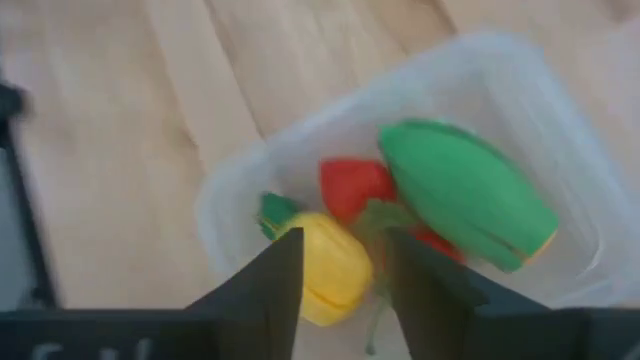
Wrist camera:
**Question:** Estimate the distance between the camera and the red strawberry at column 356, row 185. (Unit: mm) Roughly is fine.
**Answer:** About 162 mm.

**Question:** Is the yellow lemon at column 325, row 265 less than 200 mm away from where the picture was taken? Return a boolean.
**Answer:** True

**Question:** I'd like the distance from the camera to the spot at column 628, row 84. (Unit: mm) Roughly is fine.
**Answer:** About 170 mm.

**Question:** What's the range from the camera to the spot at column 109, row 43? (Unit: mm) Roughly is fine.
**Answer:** About 261 mm.

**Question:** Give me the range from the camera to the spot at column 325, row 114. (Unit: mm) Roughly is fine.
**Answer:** About 209 mm.

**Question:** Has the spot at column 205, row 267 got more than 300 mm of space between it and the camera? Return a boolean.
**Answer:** False

